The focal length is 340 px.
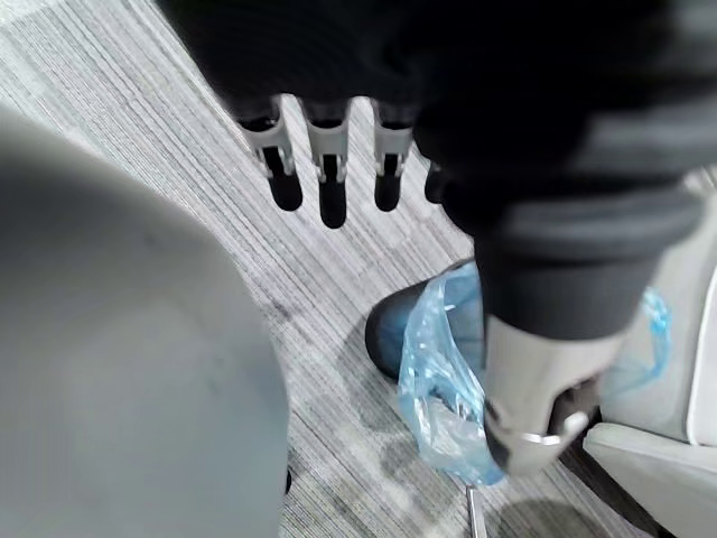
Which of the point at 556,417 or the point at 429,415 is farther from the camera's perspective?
the point at 429,415

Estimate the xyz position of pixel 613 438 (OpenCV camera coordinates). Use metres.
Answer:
(0.402, 0.268, 0.561)

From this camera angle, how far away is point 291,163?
5.81 inches

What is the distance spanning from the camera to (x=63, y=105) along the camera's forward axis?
1.608 ft

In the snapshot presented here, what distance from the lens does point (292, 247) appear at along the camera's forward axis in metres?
0.583

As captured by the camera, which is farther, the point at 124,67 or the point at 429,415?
the point at 124,67

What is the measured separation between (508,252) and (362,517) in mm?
660

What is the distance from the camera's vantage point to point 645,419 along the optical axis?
0.536m

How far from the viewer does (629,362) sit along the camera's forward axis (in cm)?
39.1

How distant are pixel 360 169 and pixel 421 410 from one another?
1.514 feet

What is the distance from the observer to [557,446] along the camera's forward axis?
0.071m

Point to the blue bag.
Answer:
(448, 387)

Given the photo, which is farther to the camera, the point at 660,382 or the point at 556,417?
the point at 660,382

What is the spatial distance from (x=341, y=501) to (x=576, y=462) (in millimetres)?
508

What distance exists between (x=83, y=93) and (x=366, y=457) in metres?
0.728

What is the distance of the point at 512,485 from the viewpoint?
680 mm

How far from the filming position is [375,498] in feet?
1.906

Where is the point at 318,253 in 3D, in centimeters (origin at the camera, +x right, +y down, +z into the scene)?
(-9.1, -4.1, 59.8)
